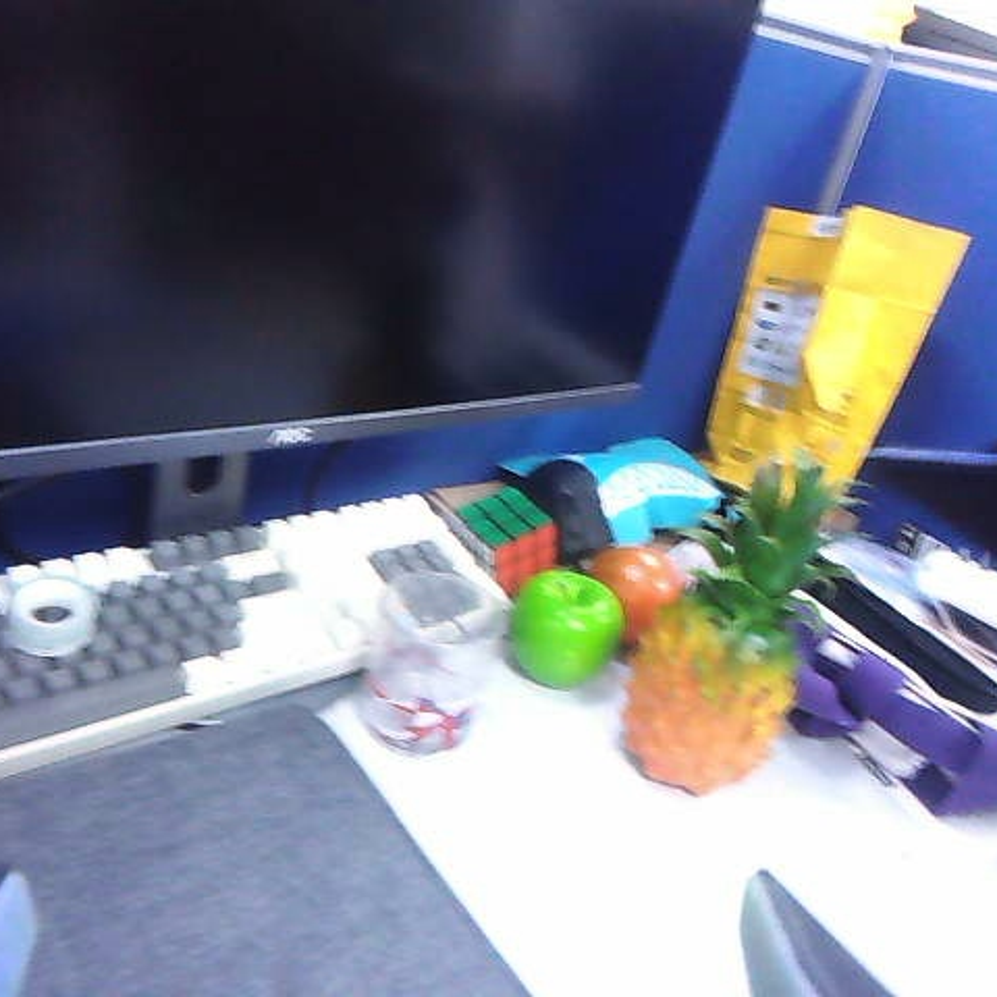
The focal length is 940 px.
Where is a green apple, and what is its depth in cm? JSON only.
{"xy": [566, 613], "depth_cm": 64.7}
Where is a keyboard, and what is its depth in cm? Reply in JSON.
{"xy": [219, 622], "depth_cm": 58.5}
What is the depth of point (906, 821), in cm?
61.7
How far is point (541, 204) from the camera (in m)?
0.567
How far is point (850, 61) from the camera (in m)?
0.874
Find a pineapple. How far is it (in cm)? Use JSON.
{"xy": [717, 659], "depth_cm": 56.2}
